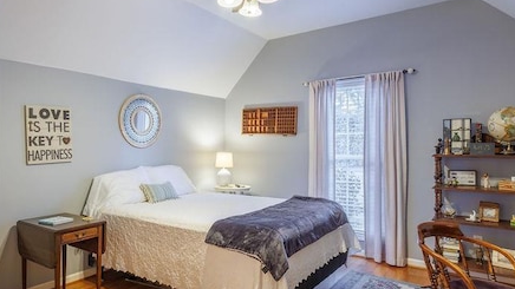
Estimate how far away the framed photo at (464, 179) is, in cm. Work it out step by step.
Edge pixels: (448, 178), (477, 178)
Real span ~ 28.6 cm
Span in the image = 477 - 448 = 29 px
Focal length ~ 360 px
Distance = focal length * real span / span in the image = 360 * 28.6 / 29 = 355.0 cm
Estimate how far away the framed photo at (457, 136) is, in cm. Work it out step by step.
Edge pixels: (457, 118), (457, 154)
Real span ~ 36.6 cm
Span in the image = 154 - 118 = 36 px
Distance = focal length * real span / span in the image = 360 * 36.6 / 36 = 366.0 cm
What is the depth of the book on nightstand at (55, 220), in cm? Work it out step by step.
Edge pixels: (39, 223), (73, 218)
Real span ~ 28.8 cm
Span in the image = sqrt((73 - 39)**2 + (223 - 218)**2) = 34 px
Distance = focal length * real span / span in the image = 360 * 28.8 / 34 = 304.9 cm
